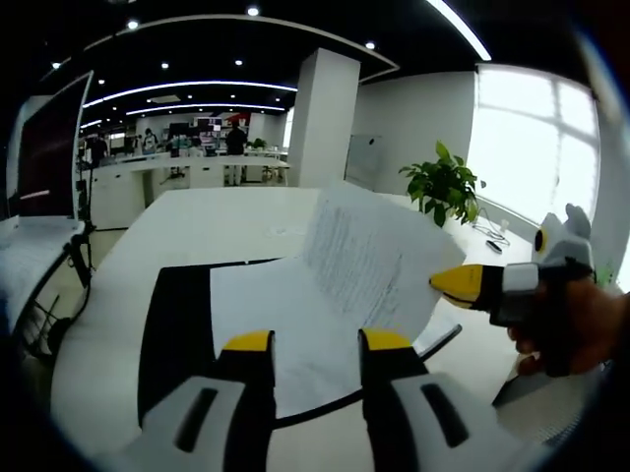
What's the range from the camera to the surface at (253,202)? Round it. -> Approximately 31 in
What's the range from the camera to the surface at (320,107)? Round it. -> Approximately 97 in
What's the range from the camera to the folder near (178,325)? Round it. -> Approximately 9 in
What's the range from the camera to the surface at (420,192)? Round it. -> Approximately 31 in
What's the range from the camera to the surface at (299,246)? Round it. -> Approximately 20 in
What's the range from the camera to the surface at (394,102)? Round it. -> Approximately 108 in
